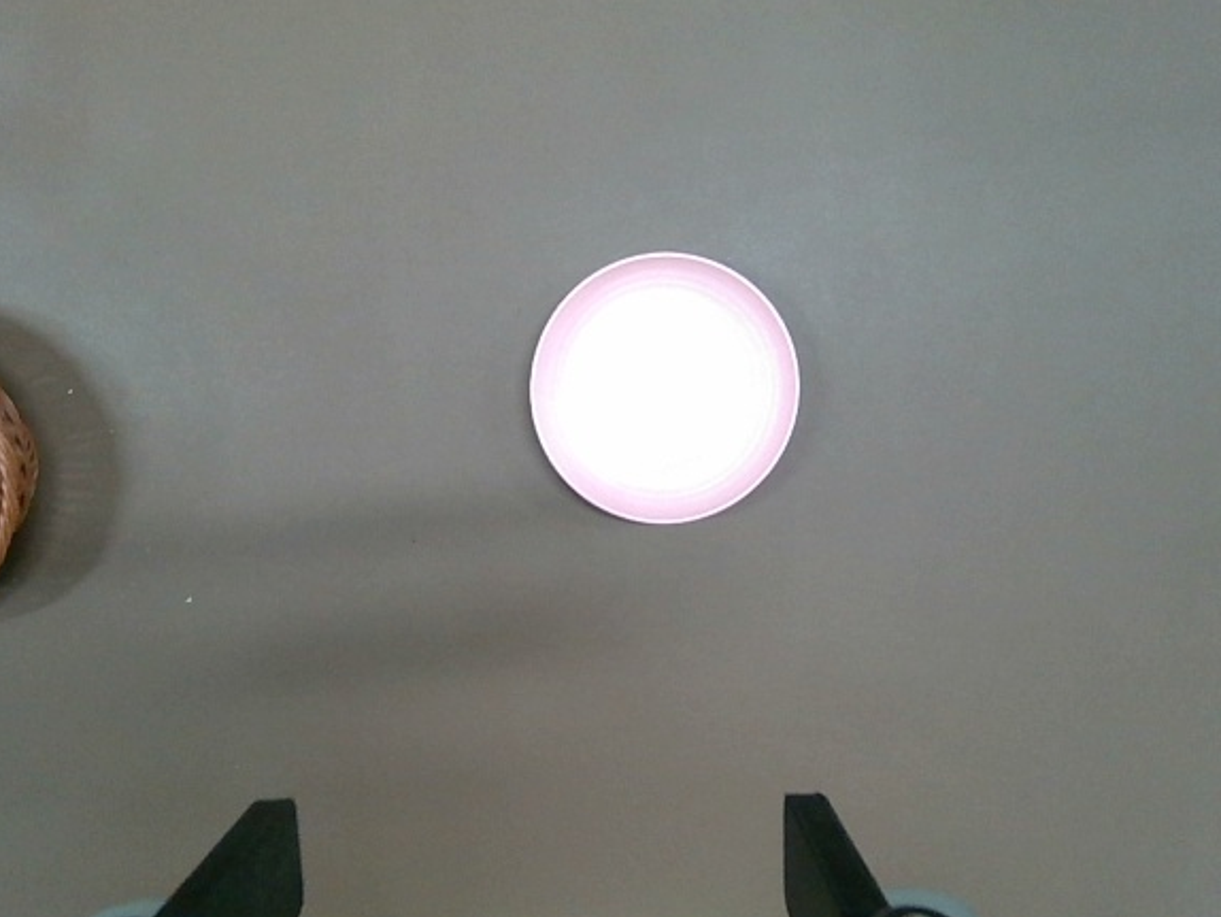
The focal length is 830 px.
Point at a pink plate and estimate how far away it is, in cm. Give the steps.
Position in the image: (664, 377)
Edges: (530, 388), (798, 388)
Size in pixels = 798 − 530 = 268 px
Actual size ≈ 19.8 cm
Distance = focal length × actual size ÷ size in pixels = 830 × 19.8 ÷ 268 = 61.3 cm
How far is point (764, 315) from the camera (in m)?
0.60
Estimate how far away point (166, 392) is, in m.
0.63
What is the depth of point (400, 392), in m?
0.63
